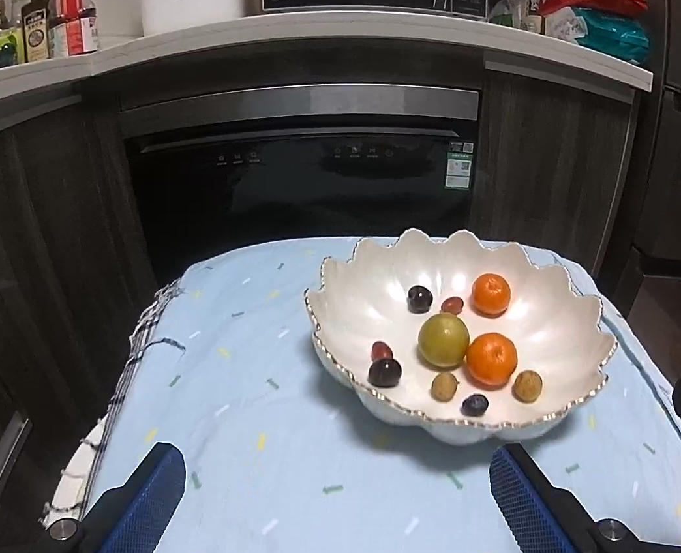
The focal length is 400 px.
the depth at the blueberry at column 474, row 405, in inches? 11.7 in
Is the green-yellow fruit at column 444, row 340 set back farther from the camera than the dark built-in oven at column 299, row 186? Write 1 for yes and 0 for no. 0
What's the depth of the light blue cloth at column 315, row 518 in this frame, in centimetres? 23.3 cm
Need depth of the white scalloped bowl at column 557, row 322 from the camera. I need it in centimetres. 37.0 cm
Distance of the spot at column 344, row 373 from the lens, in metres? 0.278 m
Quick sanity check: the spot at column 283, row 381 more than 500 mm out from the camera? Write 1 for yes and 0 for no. 0
